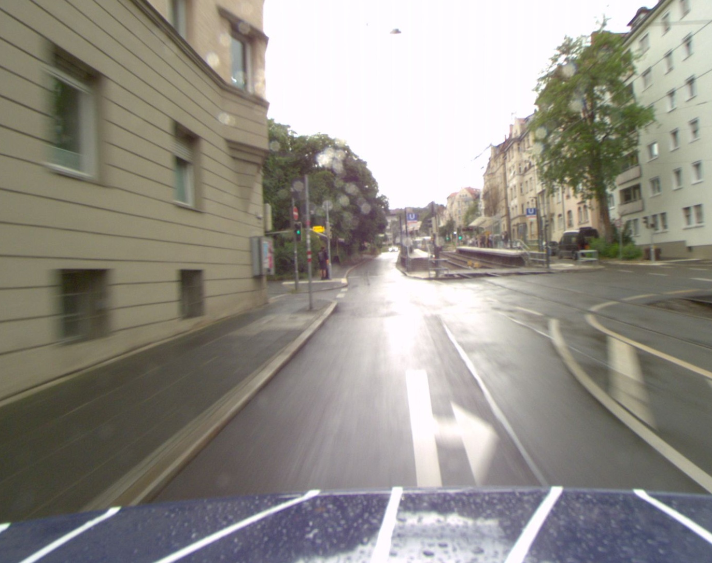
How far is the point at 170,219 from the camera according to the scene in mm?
8578

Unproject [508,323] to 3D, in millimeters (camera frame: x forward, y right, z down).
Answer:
(9480, 3149, 850)

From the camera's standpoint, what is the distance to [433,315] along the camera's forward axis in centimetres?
1115

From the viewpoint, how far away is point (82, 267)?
6.38m

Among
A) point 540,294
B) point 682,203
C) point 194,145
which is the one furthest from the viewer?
point 682,203

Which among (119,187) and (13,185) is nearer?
(13,185)

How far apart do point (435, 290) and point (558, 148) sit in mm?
20430

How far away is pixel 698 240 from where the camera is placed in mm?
28642

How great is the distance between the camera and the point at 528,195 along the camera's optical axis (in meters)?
71.3

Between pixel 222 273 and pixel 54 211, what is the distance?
4.94 meters

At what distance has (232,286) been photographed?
1135 cm

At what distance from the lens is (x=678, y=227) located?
3084 centimetres

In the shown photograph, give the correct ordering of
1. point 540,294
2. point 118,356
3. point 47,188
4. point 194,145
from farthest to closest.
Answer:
point 540,294
point 194,145
point 118,356
point 47,188

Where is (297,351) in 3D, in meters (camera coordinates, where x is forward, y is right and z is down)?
(7.71, -0.88, 1.09)

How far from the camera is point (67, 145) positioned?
6.84 m

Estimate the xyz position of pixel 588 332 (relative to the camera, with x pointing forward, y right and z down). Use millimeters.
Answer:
(8207, 4225, 910)

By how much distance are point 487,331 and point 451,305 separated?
13.5 ft

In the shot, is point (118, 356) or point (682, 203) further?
point (682, 203)

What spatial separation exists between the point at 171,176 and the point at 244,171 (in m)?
3.42

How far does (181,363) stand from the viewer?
23.4 feet

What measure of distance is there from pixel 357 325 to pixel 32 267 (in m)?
6.02

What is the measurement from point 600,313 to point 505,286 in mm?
7452
